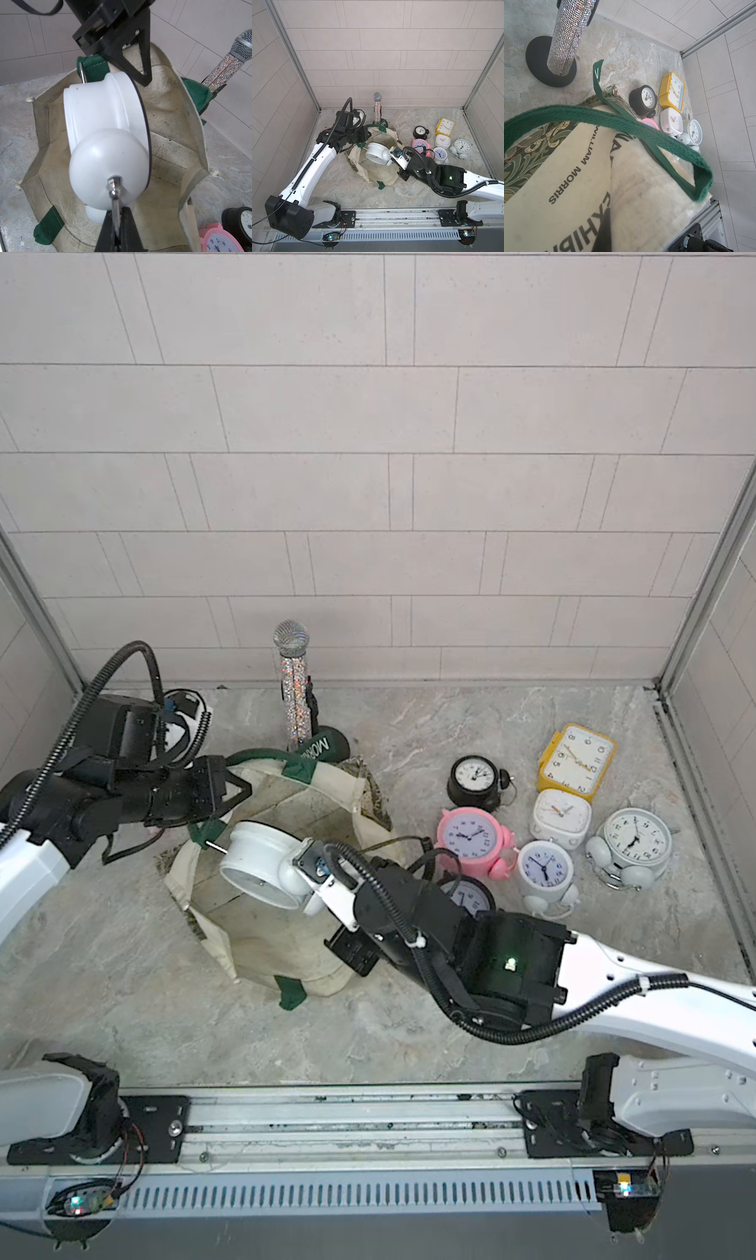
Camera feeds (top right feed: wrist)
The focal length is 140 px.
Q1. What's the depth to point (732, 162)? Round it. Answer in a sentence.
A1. Point (732, 162) has a depth from the camera of 67 cm.

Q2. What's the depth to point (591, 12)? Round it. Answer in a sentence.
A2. Point (591, 12) has a depth from the camera of 19 cm.

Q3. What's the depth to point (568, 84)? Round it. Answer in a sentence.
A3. Point (568, 84) has a depth from the camera of 34 cm.

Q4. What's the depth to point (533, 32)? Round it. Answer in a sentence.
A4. Point (533, 32) has a depth from the camera of 31 cm.

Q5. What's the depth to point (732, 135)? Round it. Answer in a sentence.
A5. Point (732, 135) has a depth from the camera of 66 cm.

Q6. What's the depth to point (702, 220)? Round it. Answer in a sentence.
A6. Point (702, 220) has a depth from the camera of 60 cm.

